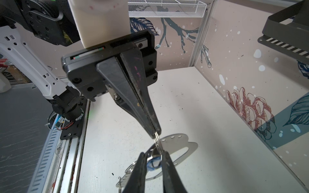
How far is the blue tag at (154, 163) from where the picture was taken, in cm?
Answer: The camera is 10.1 centimetres from the blue tag at (154, 163).
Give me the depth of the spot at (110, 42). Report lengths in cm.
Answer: Close to 11.5 centimetres.
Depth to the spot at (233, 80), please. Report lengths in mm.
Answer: Around 585 millimetres.
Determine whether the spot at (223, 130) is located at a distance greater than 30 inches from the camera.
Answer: No
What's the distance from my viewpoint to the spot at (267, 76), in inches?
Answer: Close to 17.6 inches.
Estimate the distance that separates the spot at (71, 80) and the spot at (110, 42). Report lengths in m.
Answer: About 0.051 metres, straight-line.
